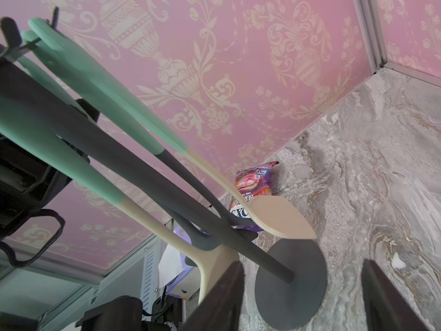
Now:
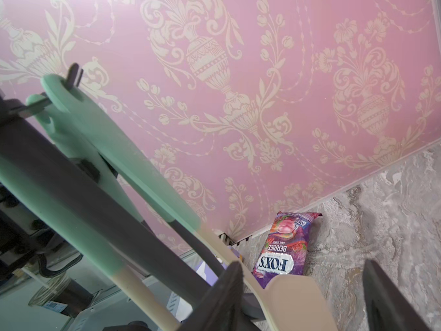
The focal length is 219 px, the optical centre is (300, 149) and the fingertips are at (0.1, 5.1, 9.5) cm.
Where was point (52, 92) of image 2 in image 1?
[42, 32]
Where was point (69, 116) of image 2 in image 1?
[63, 54]
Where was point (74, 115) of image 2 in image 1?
[68, 52]
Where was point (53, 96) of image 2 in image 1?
[45, 36]
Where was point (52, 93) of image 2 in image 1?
[42, 33]
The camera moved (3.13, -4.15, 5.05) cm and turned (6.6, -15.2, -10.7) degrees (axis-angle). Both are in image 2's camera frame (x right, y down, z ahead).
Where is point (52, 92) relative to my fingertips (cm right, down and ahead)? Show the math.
Match in image 1: (42, 32)
Lens distortion: small
Without the rotation = (42, 32) rotated by (-6.6, 15.2, 10.7) degrees = (174, 53)
Parallax in x = 174 - 52 = 122 px
Pixels from centre = 174 - 300 = -126 px
Depth = (focal length * move right - pixels from centre * move ahead) / parallax = (219 * 3.13 - (-126) * 5.05) / 122 = (685.47 - (-636.3)) / 122 = 1321.77 / 122 = 10.8 cm
Right of the camera: about -12.3 cm
Down from the camera: about -2.6 cm
Offset = (right, down, depth) - fingertips = (-12.3, -2.6, 10.8) - (0.1, 5.1, 9.5) = (-12.4, -7.7, 1.3) cm
Would the fingertips close on that exact spot? no
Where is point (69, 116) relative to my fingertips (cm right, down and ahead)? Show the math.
Match in image 1: (63, 54)
Lens distortion: small
Without the rotation = (63, 54) rotated by (-6.6, 15.2, 10.7) degrees = (183, 70)
Parallax in x = 183 - 69 = 114 px
Pixels from centre = 183 - 300 = -117 px
Depth = (focal length * move right - pixels from centre * move ahead) / parallax = (219 * 3.13 - (-117) * 5.05) / 114 = (685.47 - (-590.85)) / 114 = 1276.32 / 114 = 11.2 cm
Right of the camera: about -11.9 cm
Down from the camera: about -1.5 cm
Offset = (right, down, depth) - fingertips = (-11.9, -1.5, 11.2) - (0.1, 5.1, 9.5) = (-12.0, -6.6, 1.7) cm
Would the fingertips close on that exact spot? no
